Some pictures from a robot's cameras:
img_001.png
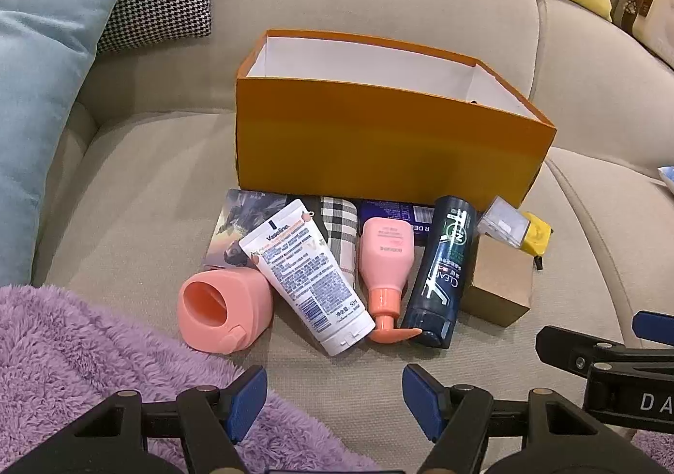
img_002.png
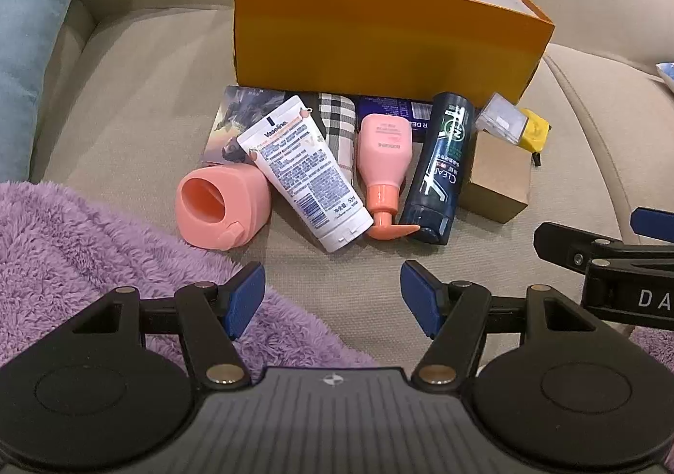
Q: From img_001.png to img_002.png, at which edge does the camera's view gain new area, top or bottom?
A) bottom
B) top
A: A)
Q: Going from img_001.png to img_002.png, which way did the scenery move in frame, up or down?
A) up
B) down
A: A)
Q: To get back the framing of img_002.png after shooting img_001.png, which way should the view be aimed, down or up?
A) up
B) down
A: B)
